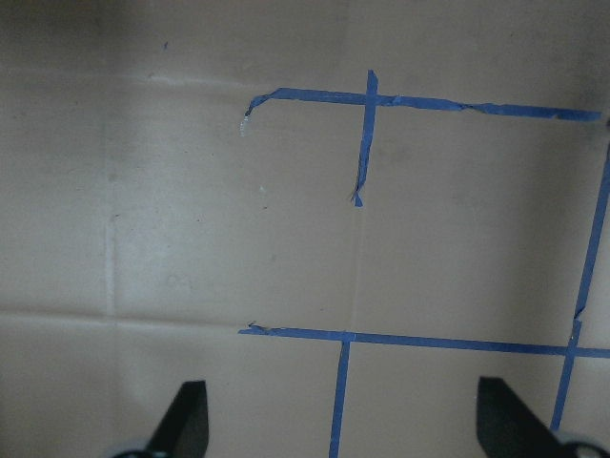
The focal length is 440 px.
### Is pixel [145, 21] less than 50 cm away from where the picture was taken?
Yep

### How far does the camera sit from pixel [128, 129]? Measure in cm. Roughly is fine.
Around 42 cm.

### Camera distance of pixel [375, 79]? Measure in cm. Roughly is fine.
About 42 cm.

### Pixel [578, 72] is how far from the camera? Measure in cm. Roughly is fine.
Looks like 41 cm.

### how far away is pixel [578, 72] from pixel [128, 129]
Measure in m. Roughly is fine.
Just about 0.43 m.

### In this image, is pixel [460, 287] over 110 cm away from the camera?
Nope

